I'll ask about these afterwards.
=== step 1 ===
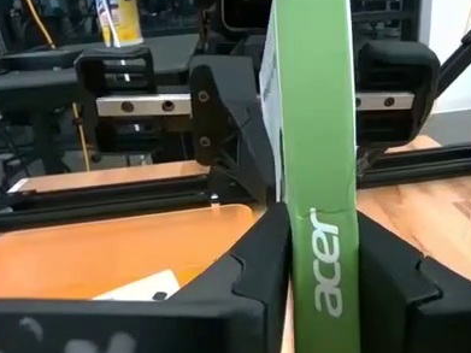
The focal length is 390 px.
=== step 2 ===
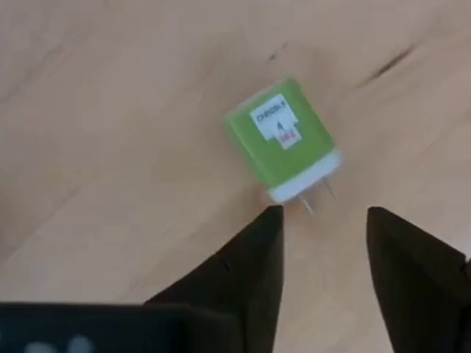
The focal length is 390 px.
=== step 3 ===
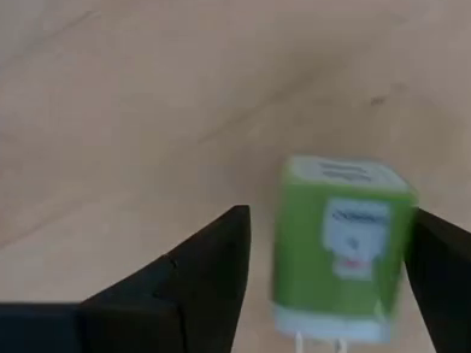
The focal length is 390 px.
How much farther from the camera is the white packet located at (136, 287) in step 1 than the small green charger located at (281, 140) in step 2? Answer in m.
0.240 m
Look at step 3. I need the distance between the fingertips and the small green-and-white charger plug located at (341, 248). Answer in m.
about 0.027 m
